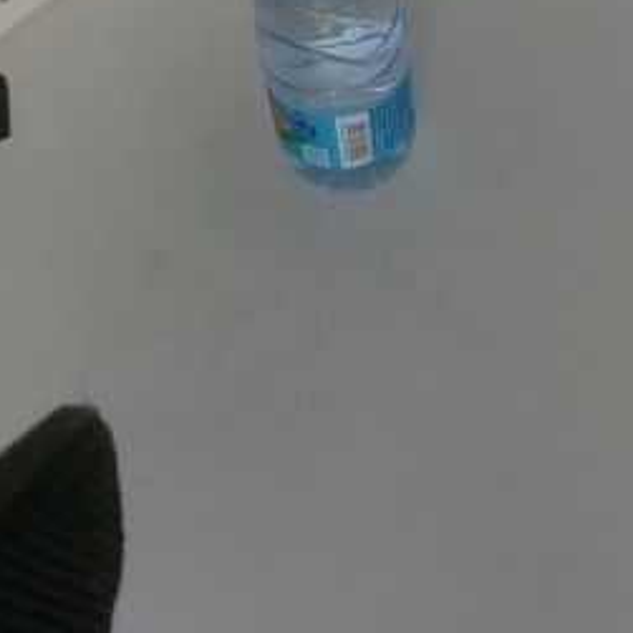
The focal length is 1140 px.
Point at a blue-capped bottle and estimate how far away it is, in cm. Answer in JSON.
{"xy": [331, 18], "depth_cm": 44.3}
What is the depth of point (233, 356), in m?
0.486
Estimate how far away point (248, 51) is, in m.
0.599
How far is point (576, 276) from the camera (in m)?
0.502
